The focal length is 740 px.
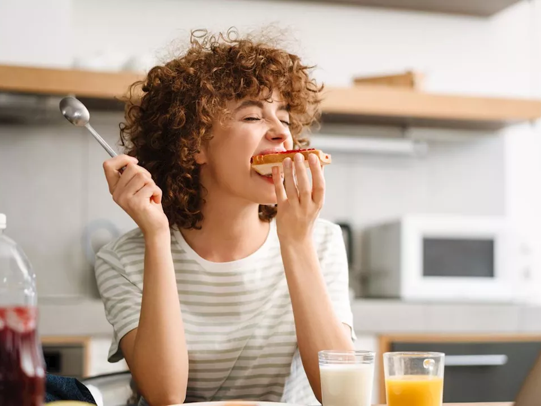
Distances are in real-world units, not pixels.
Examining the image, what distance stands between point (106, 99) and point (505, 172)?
2.14 meters

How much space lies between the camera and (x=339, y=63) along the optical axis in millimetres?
3843

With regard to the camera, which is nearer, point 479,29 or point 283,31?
point 283,31

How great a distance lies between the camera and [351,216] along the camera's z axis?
3.76 meters

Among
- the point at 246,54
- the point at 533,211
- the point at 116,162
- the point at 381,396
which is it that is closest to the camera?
the point at 116,162

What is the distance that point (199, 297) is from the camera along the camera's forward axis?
1.54m

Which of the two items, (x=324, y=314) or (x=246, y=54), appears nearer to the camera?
(x=324, y=314)

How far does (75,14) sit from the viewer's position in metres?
3.57

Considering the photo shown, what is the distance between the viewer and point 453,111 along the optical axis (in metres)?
3.47

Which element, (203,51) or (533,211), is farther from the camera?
(533,211)

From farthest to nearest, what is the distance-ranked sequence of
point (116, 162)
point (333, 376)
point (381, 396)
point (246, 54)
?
point (381, 396) > point (246, 54) > point (116, 162) > point (333, 376)

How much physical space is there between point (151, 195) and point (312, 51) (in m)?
2.62

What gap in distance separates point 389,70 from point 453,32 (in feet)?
1.47

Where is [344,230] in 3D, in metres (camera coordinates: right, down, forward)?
(0.37, 0.14, 3.65)

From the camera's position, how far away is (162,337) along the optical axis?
1.35 meters

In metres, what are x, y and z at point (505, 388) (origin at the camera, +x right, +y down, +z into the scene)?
(1.00, 0.79, 3.14)

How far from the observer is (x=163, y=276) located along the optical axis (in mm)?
1363

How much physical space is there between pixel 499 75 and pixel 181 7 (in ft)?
5.77

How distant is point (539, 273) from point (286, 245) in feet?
9.73

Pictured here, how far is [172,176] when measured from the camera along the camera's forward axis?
1685 mm

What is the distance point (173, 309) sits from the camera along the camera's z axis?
4.48ft

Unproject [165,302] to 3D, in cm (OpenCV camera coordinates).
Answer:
(-19, 18, 136)

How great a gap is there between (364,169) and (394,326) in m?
0.95
